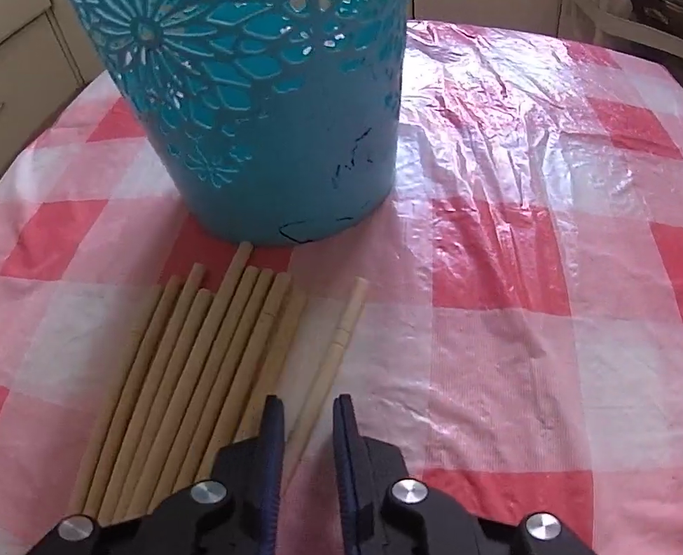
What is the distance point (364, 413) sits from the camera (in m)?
0.127

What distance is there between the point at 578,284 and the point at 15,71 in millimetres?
1419

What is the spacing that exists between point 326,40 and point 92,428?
146 mm

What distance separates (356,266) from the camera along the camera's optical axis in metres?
0.162

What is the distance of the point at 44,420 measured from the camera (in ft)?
0.421

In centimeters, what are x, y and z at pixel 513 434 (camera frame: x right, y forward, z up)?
(5.3, 11.7, -4.6)

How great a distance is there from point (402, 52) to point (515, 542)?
0.482 feet

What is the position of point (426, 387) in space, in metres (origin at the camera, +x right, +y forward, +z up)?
(0.027, 0.130, -0.034)

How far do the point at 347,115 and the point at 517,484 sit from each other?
0.405 ft

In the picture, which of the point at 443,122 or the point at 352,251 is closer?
the point at 352,251

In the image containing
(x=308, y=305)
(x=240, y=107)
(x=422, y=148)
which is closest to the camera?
(x=240, y=107)

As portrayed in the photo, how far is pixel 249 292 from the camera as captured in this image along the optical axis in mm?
157

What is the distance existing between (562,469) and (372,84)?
0.133m

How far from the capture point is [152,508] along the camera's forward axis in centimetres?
10.7

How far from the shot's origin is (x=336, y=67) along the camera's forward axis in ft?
0.374

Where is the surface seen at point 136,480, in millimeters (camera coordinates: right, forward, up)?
(-64, 113, -63)

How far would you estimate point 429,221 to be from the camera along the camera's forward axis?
17.3cm

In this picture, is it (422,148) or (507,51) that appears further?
(507,51)

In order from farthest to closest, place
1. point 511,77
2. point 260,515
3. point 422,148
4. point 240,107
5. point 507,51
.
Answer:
point 507,51, point 511,77, point 422,148, point 240,107, point 260,515

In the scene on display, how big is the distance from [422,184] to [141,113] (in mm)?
119

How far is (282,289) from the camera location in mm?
156

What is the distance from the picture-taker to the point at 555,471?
10.8 cm
